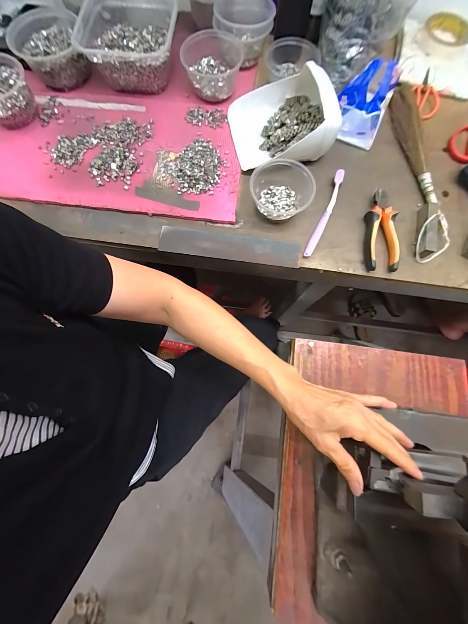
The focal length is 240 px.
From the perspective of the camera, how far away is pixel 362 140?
0.456 meters

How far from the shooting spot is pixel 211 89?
469mm

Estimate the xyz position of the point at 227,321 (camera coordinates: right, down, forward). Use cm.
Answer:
(-1.0, 1.4, 32.8)

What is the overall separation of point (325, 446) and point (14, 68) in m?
0.794

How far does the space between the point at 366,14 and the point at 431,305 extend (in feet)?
3.108

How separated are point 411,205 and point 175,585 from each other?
1.393 meters

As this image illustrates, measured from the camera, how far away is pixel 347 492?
0.988 ft

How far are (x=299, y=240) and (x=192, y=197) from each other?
212mm

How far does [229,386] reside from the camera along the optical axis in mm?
529

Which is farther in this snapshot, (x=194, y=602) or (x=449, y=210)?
(x=194, y=602)

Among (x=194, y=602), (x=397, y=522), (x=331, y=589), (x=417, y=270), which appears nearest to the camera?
(x=397, y=522)

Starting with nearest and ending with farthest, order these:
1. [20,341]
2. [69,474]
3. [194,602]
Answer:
[20,341] < [69,474] < [194,602]

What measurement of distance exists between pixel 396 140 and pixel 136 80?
522 millimetres

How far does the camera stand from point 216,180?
1.425 ft

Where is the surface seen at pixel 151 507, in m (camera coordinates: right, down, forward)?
(-0.320, 0.754, 0.910)

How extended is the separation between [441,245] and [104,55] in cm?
69.1

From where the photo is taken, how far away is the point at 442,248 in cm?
41.8

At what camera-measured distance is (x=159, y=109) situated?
47.9 centimetres

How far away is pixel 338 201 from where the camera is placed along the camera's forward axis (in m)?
0.441

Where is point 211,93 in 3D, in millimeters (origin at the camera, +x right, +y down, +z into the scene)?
(-44, -435, 470)

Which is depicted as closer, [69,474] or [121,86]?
[69,474]

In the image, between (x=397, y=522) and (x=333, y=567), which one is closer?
(x=397, y=522)

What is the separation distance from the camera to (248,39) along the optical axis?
1.544 feet
